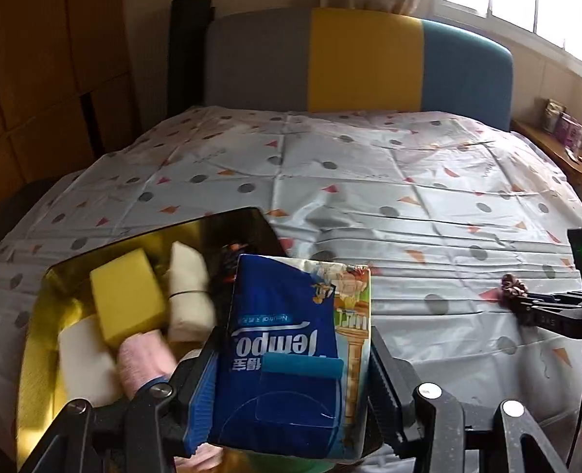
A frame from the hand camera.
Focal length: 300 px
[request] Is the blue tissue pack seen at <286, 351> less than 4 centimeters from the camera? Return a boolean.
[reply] False
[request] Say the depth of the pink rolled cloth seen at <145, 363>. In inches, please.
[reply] Roughly 7.8 inches from the viewpoint.
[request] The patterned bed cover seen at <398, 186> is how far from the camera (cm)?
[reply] The camera is 48.4 centimeters from the patterned bed cover seen at <398, 186>.
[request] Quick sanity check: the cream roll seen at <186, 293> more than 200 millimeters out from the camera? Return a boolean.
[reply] True
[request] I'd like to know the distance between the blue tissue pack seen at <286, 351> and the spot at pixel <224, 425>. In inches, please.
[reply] Approximately 1.3 inches.
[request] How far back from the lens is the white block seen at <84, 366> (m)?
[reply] Roughly 0.207 meters.
